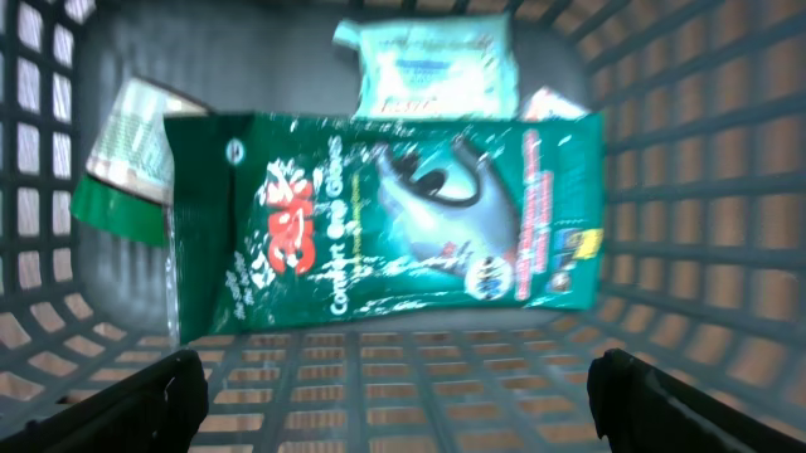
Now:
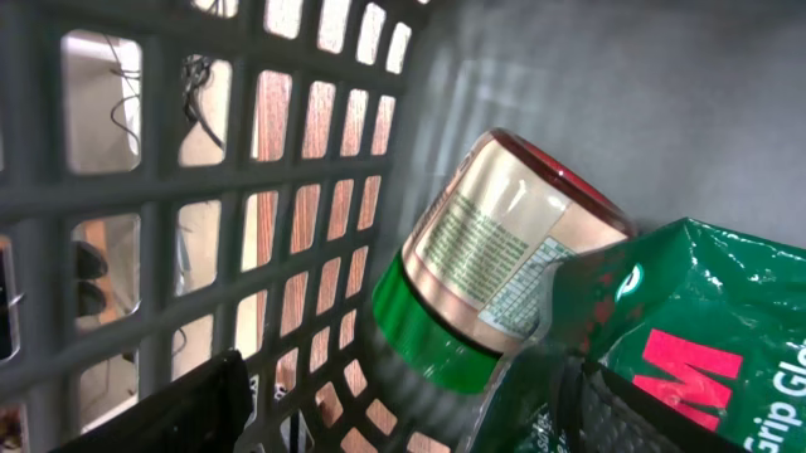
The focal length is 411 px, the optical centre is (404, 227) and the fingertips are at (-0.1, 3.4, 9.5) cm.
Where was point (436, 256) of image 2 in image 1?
[103, 147]
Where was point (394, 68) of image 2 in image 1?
[63, 56]
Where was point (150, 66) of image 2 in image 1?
out of view
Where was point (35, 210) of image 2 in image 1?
out of view
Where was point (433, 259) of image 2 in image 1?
[102, 150]
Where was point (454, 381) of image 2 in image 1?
[139, 230]
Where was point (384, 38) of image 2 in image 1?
[46, 31]
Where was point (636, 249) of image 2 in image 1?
[225, 123]
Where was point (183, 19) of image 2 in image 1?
out of view
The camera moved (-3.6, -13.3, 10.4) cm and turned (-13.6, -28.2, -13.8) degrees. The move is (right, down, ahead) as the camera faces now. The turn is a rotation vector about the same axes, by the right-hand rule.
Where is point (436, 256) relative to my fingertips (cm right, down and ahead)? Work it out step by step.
In image 1: (103, 147)
Lens distortion: small
With the camera's turn undone = (103, 147) rotated by (13.6, 28.2, 13.8) degrees = (367, 22)
Parallax in y = 22 − 256 = -234 px
Pixels from centre = 22 − 227 = -205 px
Depth = (focal length × move down − pixels from centre × move ahead) ÷ parallax = (411 × (-13.3) − (-205) × 10.4) ÷ (-234) = (-5466.3 − (-2132)) ÷ (-234) = -3334.3 ÷ (-234) = 14.2 cm
Right of the camera = (x − centre x) × depth ÷ focal length = (436 − 404) × 14.2 ÷ 411 = 1.1 cm
Down from the camera = (y − centre y) × depth ÷ focal length = (256 − 227) × 14.2 ÷ 411 = 1.0 cm
From the fingertips = (right, down, depth) − fingertips = (1.1, 1.0, 14.2) − (-0.1, 3.4, 9.5) = (1.2, -2.4, 4.7) cm
Between the fingers? no
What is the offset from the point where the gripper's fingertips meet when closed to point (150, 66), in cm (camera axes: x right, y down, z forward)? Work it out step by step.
In image 1: out of view, so can't triangulate
Depth ≈ 9.6 cm
Right of the camera = (x − centre x) × depth ÷ focal length = (150 − 404) × 9.6 ÷ 411 = -5.9 cm
Down from the camera = (y − centre y) × depth ÷ focal length = (66 − 227) × 9.6 ÷ 411 = -3.8 cm
From the fingertips = (right, down, depth) − fingertips = (-5.9, -3.8, 9.6) − (-0.1, 3.4, 9.5) = (-5.8, -7.2, 0.1) cm
Between the fingers? no
